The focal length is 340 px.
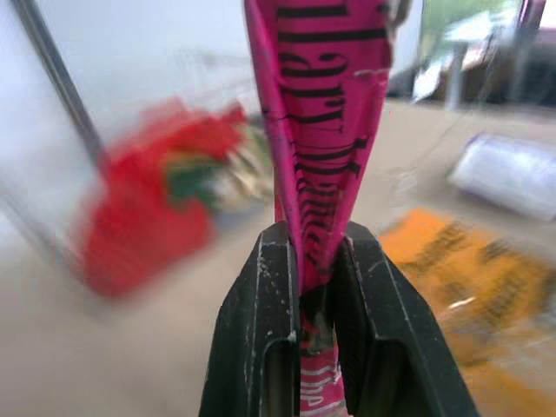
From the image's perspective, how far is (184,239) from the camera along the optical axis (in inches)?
15.06

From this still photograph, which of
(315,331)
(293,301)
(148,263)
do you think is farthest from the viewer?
(148,263)

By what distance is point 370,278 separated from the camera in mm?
65

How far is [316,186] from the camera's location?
0.212 feet

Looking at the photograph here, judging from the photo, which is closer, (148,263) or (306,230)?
(306,230)

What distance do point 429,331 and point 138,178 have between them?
1.030 feet

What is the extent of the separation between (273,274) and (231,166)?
0.35m

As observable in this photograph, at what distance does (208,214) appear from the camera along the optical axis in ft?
1.30

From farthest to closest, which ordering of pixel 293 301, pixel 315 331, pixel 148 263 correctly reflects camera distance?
1. pixel 148 263
2. pixel 315 331
3. pixel 293 301

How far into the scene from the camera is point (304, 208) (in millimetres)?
68

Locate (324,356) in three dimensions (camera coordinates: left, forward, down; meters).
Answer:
(-0.011, 0.084, 0.036)

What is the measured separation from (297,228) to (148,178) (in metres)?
0.29

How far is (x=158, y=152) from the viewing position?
0.33m

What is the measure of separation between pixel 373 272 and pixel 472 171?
41.0cm

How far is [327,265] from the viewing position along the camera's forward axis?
0.07m

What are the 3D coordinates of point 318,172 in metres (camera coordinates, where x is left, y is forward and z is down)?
(-0.007, 0.063, -0.007)

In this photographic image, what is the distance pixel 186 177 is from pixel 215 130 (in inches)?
2.36

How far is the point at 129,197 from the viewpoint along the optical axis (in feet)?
1.07

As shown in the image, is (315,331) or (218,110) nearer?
(315,331)

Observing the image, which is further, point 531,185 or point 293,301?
point 531,185

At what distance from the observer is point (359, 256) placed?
0.229 feet

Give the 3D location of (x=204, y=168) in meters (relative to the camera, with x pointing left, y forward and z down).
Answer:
(0.080, 0.376, -0.045)

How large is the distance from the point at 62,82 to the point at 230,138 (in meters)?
0.25
